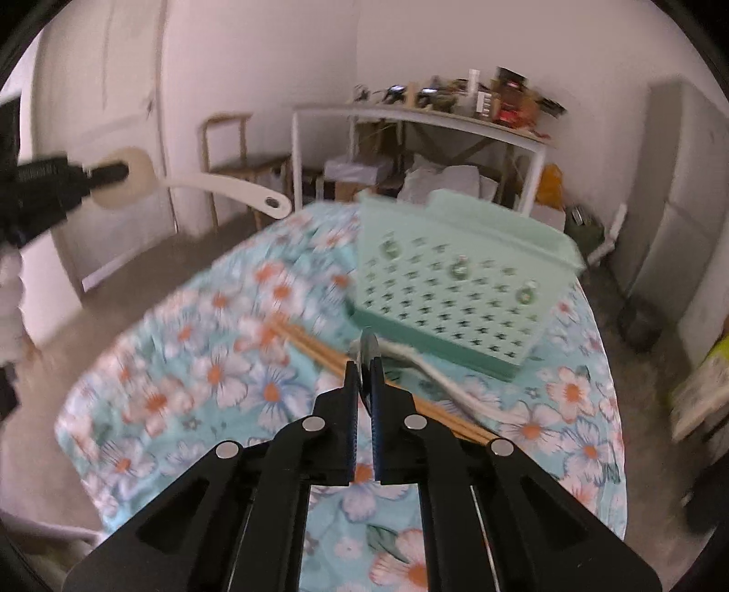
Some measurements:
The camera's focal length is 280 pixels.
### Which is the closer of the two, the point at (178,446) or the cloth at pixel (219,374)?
the point at (178,446)

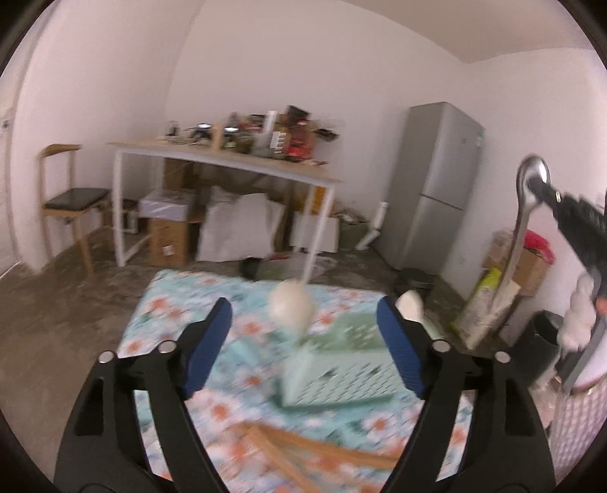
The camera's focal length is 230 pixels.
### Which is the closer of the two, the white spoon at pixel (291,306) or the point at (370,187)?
the white spoon at pixel (291,306)

